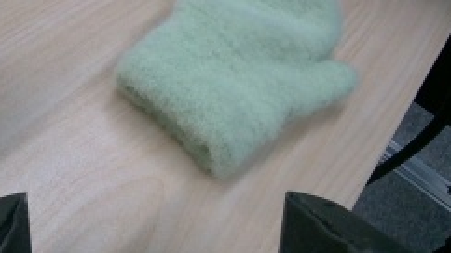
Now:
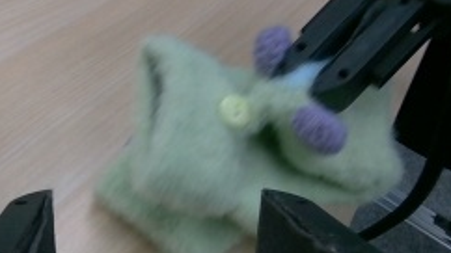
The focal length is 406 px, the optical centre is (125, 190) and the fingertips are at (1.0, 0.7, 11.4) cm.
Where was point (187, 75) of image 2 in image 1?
out of view
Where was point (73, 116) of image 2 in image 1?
[95, 3]
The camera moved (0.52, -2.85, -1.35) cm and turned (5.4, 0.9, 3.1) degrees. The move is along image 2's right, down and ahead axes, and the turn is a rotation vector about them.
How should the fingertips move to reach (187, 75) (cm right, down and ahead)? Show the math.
Same point in image 1: out of view, so can't triangulate
Depth by eye ≈ 13.0 cm
Right of the camera = (x - centre x) * depth / focal length = (187 - 125) * 13.0 / 406 = 2.0 cm
Down from the camera = (y - centre y) * depth / focal length = (75 - 190) * 13.0 / 406 = -3.7 cm
From the fingertips = (right, down, depth) - fingertips = (2.0, -3.7, 13.0) - (1.0, 0.7, 11.4) = (1.0, -4.4, 1.6) cm
Between the fingers? no
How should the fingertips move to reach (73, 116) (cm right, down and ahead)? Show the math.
Same point in image 1: (95, 3)
Lens distortion: small
Corrected for the turn = (95, 3) rotated by (-5.4, -0.9, -3.1) degrees = (81, 49)
Shift in y = 49 - 116 = -67 px
Pixels from centre = 49 - 190 = -141 px
Depth = (focal length * move down - pixels from centre * move ahead) / shift = (406 * (-2.85) - (-141) * (-1.35)) / (-67) = (-1157.1 - 190.35) / (-67) = -1347.45 / (-67) = 20.1 cm
Right of the camera = (x - centre x) * depth / focal length = (73 - 125) * 20.1 / 406 = -2.6 cm
Down from the camera = (y - centre y) * depth / focal length = (116 - 190) * 20.1 / 406 = -3.7 cm
From the fingertips = (right, down, depth) - fingertips = (-2.6, -3.7, 20.1) - (1.0, 0.7, 11.4) = (-3.6, -4.4, 8.7) cm
Between the fingers? no
